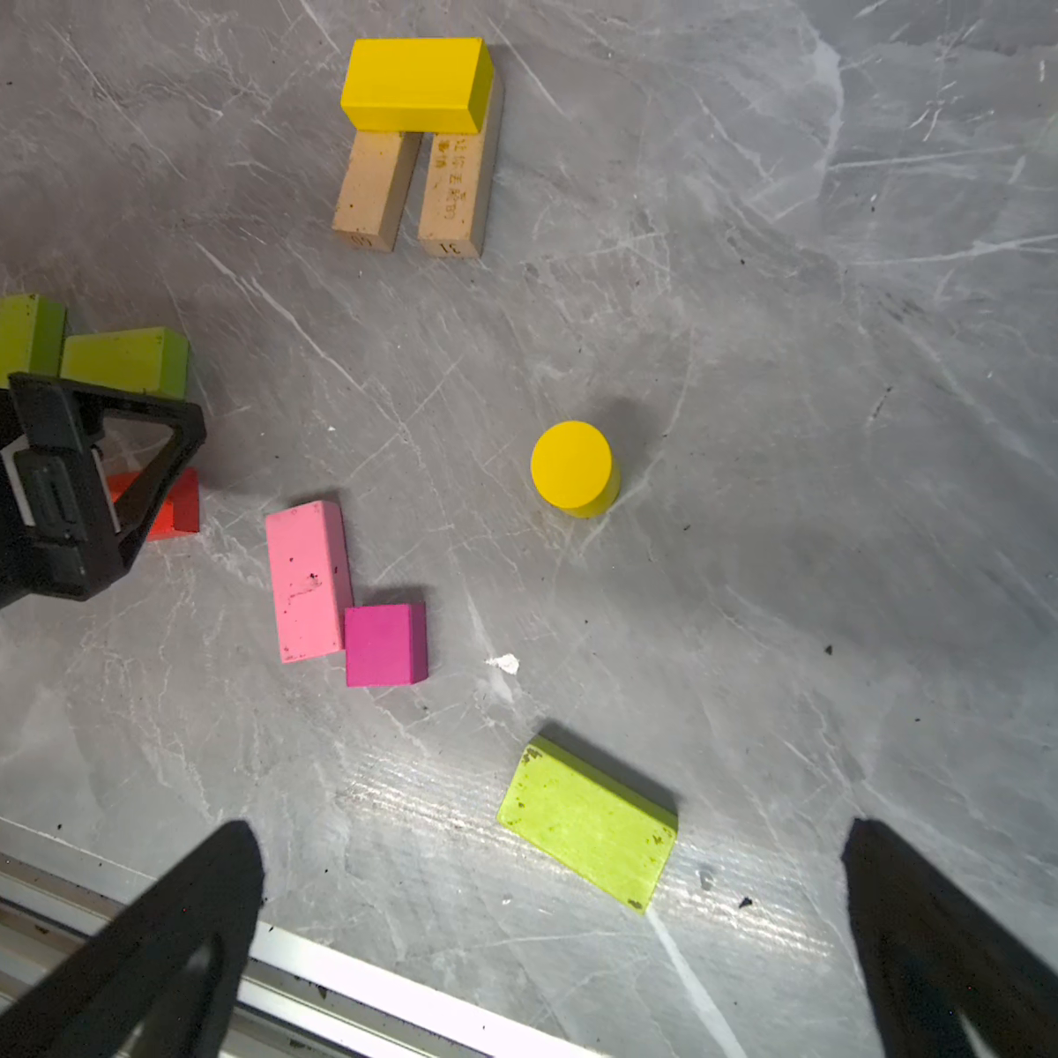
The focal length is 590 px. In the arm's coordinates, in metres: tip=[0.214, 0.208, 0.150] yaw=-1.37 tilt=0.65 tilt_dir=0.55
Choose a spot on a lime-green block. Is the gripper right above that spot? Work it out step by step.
Lime-green block: pixel (588, 821)
Spot straight below the gripper: (635, 704)
Error right in the image ≈ -0.015 m
Error up in the image ≈ -0.036 m
Image right, in the arm's axes = (cos(yaw), sin(yaw)) = (cos(-1.37), sin(-1.37)) = (0.199, -0.980)
Image up, in the arm's axes = (-sin(yaw), cos(yaw)) = (0.980, 0.199)
Move = error right × image right + error up × image up = -0.015 × (0.199, -0.980) + (-0.036) × (0.980, 0.199) = (-0.038, 0.008) m
New position = tip + move = (0.214, 0.208) + (-0.038, 0.008) = (0.176, 0.216) m
Length of the move = √((-0.038)² + 0.008²) = 0.039 m
Lined up (within 0.02 m)? 0.039 ≥ 0.02, so no
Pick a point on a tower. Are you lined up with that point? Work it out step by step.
Tower: pixel (416, 137)
Spot straight below the gripper: (635, 704)
Error right in the image ≈ -0.092 m
Error up in the image ≈ 0.235 m
Image right, in the arm's axes = (cos(yaw), sin(yaw)) = (cos(-1.37), sin(-1.37)) = (0.199, -0.980)
Image up, in the arm's axes = (-sin(yaw), cos(yaw)) = (0.980, 0.199)
Move = error right × image right + error up × image up = -0.092 × (0.199, -0.980) + 0.235 × (0.980, 0.199) = (0.212, 0.137) m
New position = tip + move = (0.214, 0.208) + (0.212, 0.137) = (0.426, 0.345) m
Length of the move = √(0.212² + 0.137²) = 0.252 m
Lined up (within 0.02 m)? 0.252 ≥ 0.02, so no
